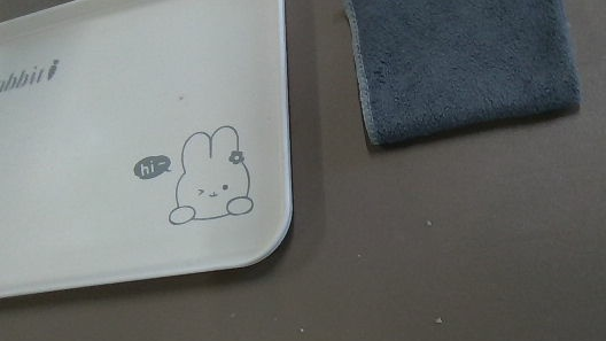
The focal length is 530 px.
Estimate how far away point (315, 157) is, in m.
0.333
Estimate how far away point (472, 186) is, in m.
0.303
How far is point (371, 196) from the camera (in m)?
0.317
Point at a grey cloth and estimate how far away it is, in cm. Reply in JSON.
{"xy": [463, 43], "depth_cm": 31.5}
